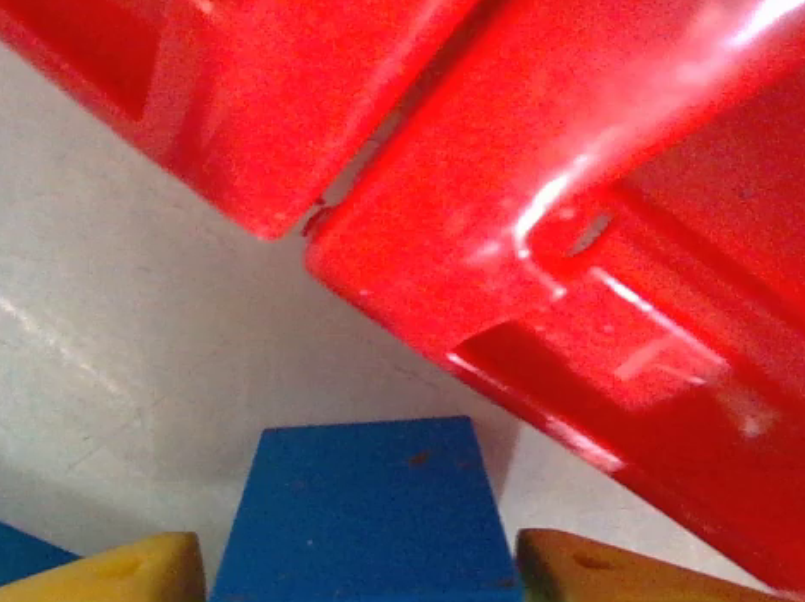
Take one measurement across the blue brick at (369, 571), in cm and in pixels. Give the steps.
True size ≈ 3.1 cm
Edge pixels: (218, 574), (513, 570)
Apparent size = √((513 - 218)² + (574 - 570)²) = 295 px
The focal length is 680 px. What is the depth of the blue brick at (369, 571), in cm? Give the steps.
Distance from the camera = focal length · true size / apparent size = 680 · 3.1 / 295 = 7.1 cm
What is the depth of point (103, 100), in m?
0.054
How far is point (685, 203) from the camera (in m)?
0.086
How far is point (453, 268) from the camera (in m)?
0.049
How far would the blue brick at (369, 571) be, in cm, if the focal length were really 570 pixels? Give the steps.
Distance from the camera = focal length · true size / apparent size = 570 · 3.1 / 295 = 6.0 cm
